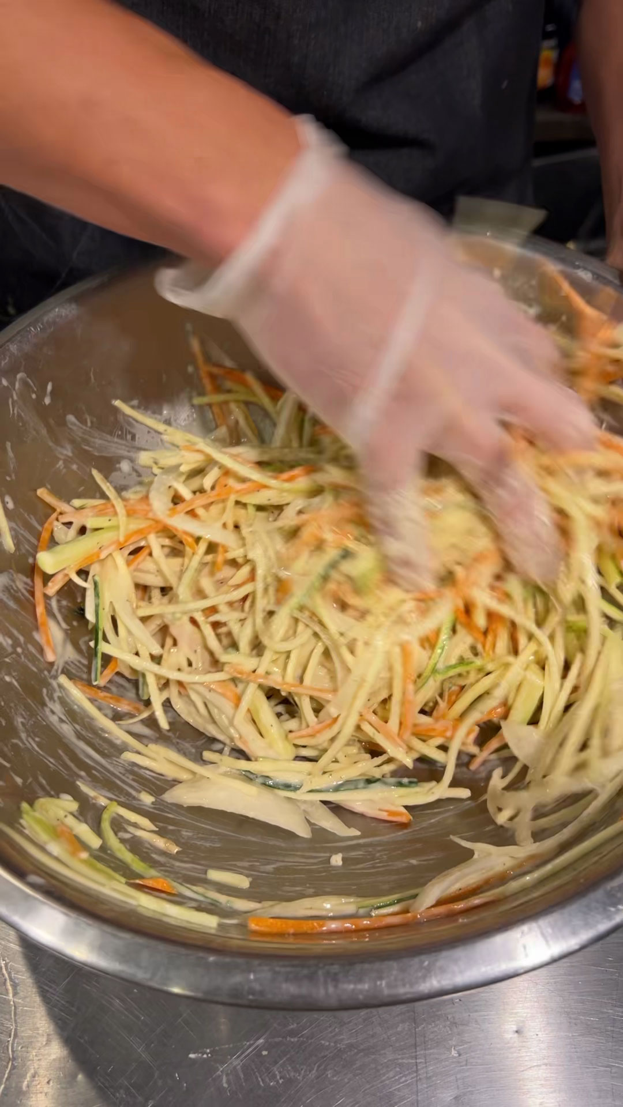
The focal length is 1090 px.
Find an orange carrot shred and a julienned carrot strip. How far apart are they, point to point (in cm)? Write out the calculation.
Orange carrot shred: at (41, 594), depth ≈ 50.5 cm
Julienned carrot strip: at (359, 922), depth ≈ 40.8 cm
Gap in the image plane ≈ 18.6 cm
Depth gap = 50.5 - 40.8 = 9.7 cm
Straight-line distance = sqrt(gap in the image plane^2 + depth gap^2) = sqrt(18.6^2 + 9.7^2) = 21.0 cm
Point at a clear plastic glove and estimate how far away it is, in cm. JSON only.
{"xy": [397, 351], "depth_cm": 42.0}
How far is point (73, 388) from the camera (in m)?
0.529
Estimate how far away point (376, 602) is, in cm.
50.8
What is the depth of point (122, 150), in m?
0.390
